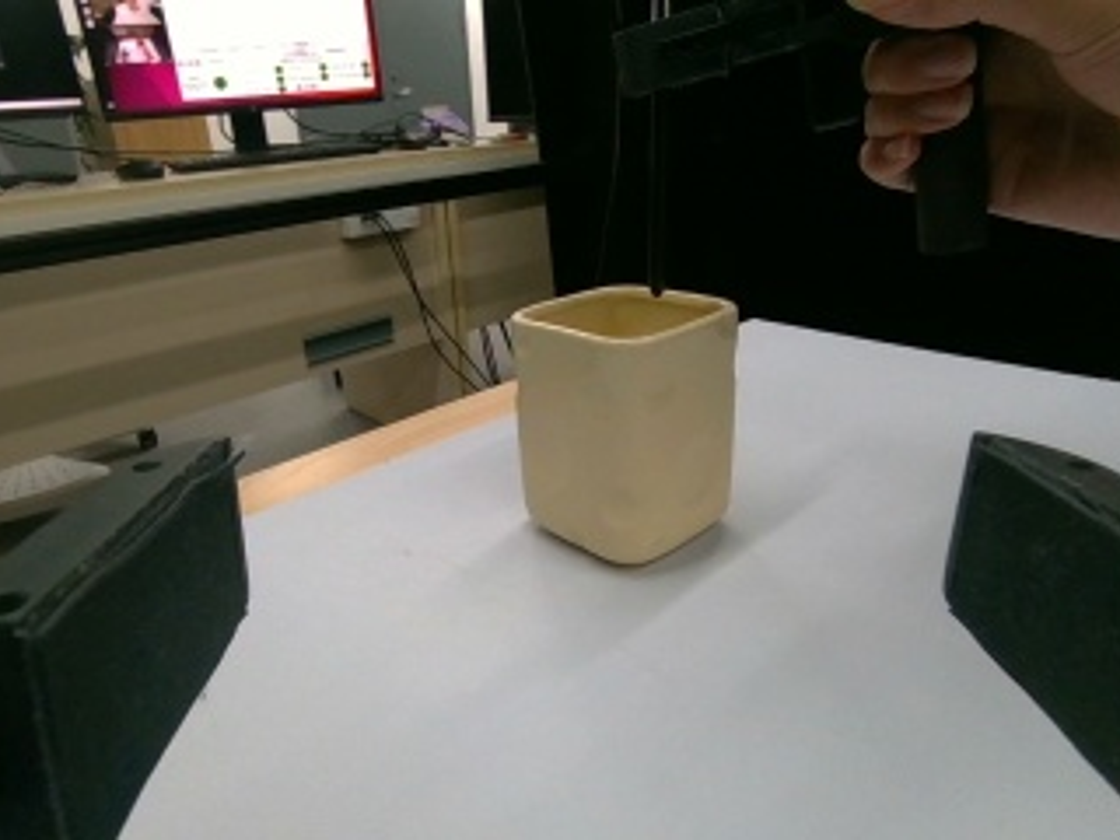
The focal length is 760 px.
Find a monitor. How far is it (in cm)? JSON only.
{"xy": [229, 50], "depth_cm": 157.8}
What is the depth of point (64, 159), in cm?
171.1
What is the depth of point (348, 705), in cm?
27.5
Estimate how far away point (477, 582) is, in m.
0.342
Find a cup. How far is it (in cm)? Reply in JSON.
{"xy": [624, 421], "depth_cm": 30.7}
